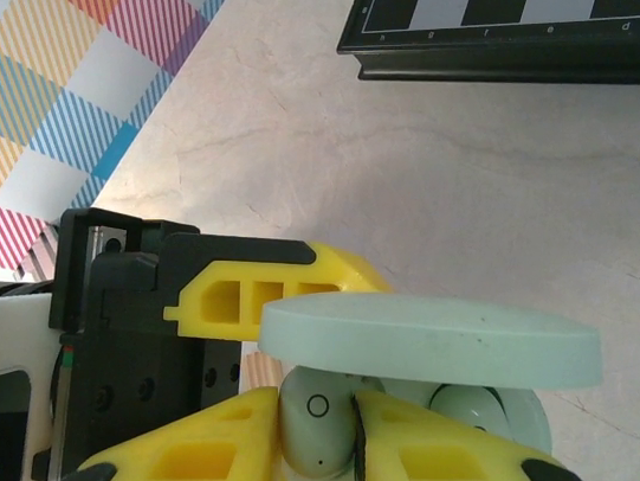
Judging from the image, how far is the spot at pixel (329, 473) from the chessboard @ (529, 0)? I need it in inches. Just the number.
12.6
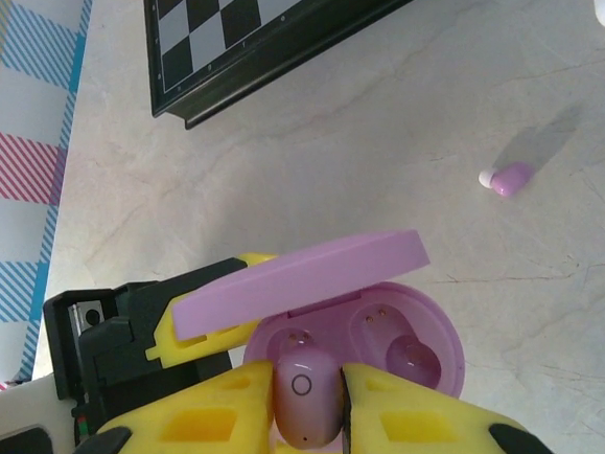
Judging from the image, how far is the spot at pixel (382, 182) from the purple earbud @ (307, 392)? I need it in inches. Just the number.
8.9
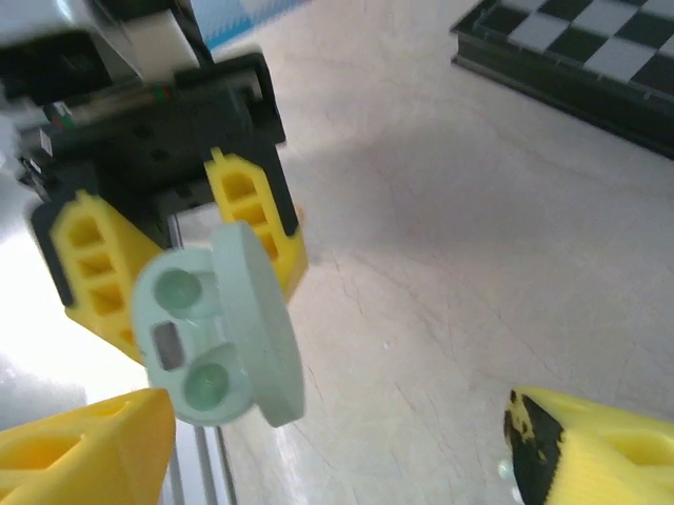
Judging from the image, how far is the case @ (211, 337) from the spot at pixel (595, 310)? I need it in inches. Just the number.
11.9
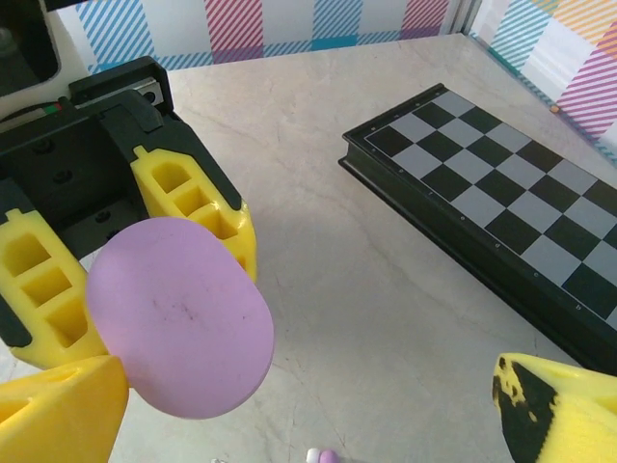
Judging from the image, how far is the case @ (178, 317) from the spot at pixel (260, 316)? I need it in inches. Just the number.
0.8
